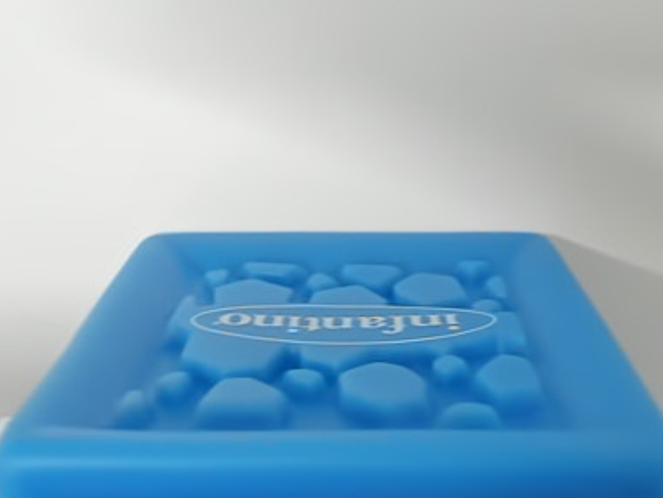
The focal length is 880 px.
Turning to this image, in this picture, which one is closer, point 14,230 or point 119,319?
point 119,319

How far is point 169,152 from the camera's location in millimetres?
113

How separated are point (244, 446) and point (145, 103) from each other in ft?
0.173

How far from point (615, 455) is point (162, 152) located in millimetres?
66

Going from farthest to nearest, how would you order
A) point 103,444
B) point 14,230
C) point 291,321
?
point 14,230
point 291,321
point 103,444

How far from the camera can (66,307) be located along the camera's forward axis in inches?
4.72

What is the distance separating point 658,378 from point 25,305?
3.38 inches

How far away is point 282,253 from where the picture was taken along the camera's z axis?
0.112 metres

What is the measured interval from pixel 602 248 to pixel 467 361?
37mm

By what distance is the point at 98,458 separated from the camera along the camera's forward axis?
73 mm

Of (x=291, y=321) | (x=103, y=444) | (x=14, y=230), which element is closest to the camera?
(x=103, y=444)

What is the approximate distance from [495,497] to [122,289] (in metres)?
0.050

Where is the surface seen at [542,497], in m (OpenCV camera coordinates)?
(0.018, 0.021, 0.074)

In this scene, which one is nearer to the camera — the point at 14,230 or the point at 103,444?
the point at 103,444

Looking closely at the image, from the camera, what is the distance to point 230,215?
115 millimetres

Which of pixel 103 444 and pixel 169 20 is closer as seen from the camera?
pixel 103 444

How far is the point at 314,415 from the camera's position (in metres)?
0.082

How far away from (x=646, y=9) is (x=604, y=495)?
0.197 feet

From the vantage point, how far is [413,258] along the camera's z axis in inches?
4.39

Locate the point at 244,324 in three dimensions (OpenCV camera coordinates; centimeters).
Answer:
(-0.9, 0.8, 9.4)

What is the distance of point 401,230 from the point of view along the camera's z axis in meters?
0.114

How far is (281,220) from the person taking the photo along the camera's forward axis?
0.377ft

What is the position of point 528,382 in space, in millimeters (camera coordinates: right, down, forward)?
(18, 12, 81)
